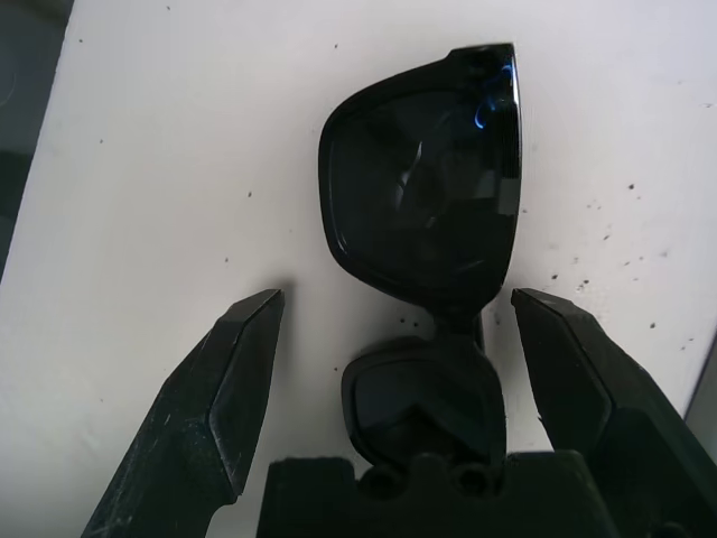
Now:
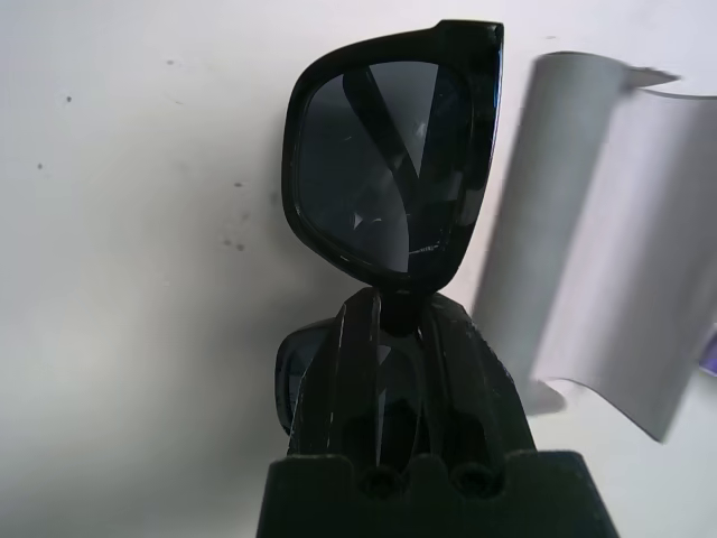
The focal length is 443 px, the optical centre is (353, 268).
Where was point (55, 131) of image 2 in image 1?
[192, 188]
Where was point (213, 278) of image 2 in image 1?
[361, 336]
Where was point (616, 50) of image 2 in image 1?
out of view
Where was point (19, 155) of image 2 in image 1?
[161, 216]
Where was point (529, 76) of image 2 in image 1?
out of view
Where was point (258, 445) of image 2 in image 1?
hidden
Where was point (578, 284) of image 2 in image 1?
out of view
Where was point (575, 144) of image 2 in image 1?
out of view
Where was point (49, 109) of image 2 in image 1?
[186, 165]
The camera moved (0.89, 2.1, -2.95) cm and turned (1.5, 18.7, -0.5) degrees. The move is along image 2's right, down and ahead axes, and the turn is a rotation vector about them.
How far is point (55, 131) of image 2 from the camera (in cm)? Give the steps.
Match in image 1: (192, 188)
Lens distortion: small
Without the rotation = (192, 188) rotated by (-1.5, -18.7, 0.5) degrees = (1, 183)
Parallax in x = 1 - 55 = -54 px
Pixels from centre = 1 - 353 = -352 px
Depth = (focal length * move right - pixels from centre * move ahead) / parallax = (443 * 0.89 - (-352) * (-2.95)) / (-54) = (394.27 - 1038.4) / (-54) = -644.13 / (-54) = 11.9 cm
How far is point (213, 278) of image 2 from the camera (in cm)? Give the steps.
Match in image 1: (361, 336)
Lens distortion: small
Without the rotation = (361, 336) rotated by (-1.5, -18.7, 0.5) degrees = (211, 351)
Parallax in y = 351 - 278 = 73 px
Pixels from centre = 351 - 268 = 83 px
Depth = (focal length * move down - pixels from centre * move ahead) / parallax = (443 * 2.1 - 83 * (-2.95)) / 73 = (930.3 - (-244.85)) / 73 = 1175.15 / 73 = 16.1 cm
